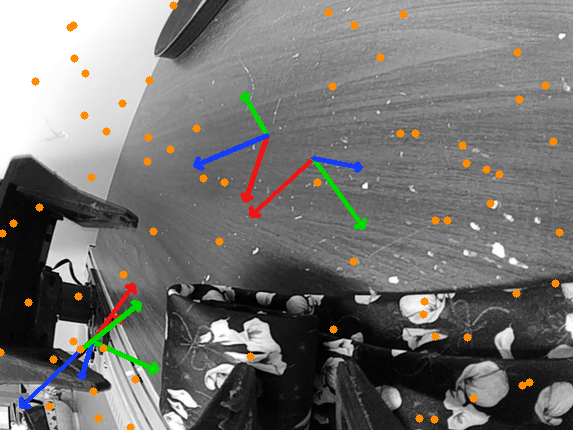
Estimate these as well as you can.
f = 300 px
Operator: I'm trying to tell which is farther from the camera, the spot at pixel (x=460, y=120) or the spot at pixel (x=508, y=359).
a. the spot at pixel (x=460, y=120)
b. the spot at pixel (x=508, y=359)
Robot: a
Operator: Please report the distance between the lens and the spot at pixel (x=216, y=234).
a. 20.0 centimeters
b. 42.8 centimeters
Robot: a
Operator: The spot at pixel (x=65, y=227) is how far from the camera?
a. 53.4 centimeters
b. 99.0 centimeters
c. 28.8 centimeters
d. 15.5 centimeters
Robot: a
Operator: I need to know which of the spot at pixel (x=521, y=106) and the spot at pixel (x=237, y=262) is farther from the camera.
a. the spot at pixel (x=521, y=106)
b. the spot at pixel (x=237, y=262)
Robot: b
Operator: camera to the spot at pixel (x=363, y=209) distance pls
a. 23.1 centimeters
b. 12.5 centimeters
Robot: b
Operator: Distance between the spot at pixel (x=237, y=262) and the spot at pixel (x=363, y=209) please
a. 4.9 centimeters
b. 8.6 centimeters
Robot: b
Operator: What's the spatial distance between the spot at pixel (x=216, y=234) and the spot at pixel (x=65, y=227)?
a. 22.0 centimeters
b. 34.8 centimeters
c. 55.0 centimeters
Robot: c
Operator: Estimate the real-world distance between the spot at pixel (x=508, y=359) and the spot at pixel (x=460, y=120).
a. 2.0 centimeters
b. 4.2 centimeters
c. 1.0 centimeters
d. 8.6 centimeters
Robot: d
